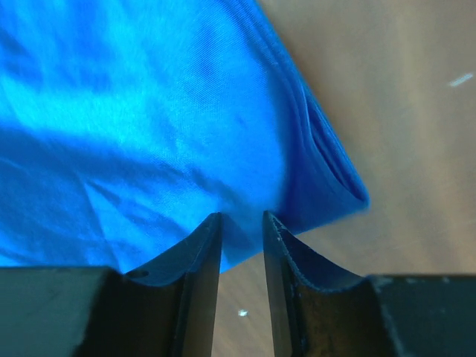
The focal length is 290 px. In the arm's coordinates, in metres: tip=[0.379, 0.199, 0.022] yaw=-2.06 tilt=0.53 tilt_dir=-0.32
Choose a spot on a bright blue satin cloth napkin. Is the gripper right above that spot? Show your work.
Bright blue satin cloth napkin: pixel (154, 115)
Going straight down, the gripper lands at: (242, 214)
Gap right in the image: about -0.042 m
Gap up in the image: about 0.050 m
Image right, in the arm's axes = (cos(yaw), sin(yaw)) = (cos(-2.06), sin(-2.06)) = (-0.470, -0.883)
Image up, in the arm's axes = (-sin(yaw), cos(yaw)) = (0.883, -0.470)
Move = gap right * image right + gap up * image up = -0.042 * (-0.470, -0.883) + 0.050 * (0.883, -0.470) = (0.064, 0.014) m
New position = tip + move = (0.379, 0.199) + (0.064, 0.014) = (0.443, 0.213) m
Distance to move = sqrt(0.064^2 + 0.014^2) = 0.066 m
Lined up (within 0.02 m)? 0.066 >= 0.02, so no
